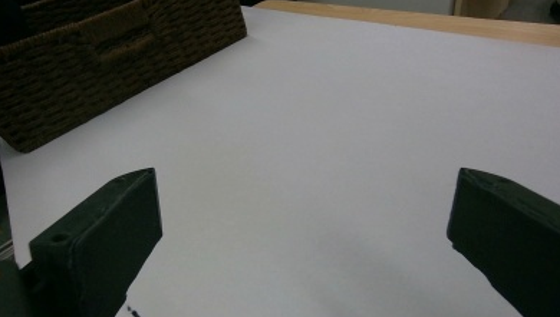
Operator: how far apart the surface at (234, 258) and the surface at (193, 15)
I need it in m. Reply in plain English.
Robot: Straight-line distance, the surface at (234, 258) to the surface at (193, 15): 0.38 meters.
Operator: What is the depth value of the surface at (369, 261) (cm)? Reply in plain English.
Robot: Measured from the camera, the surface at (369, 261) is 19 centimeters away.
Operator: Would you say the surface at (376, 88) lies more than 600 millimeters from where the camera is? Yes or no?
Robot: no
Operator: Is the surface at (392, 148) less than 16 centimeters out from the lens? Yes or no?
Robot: no
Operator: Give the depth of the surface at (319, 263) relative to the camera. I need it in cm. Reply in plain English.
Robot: From where the picture was taken, the surface at (319, 263) is about 20 centimeters away.
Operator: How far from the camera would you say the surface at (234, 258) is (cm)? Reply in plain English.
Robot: The surface at (234, 258) has a depth from the camera of 21 centimeters.
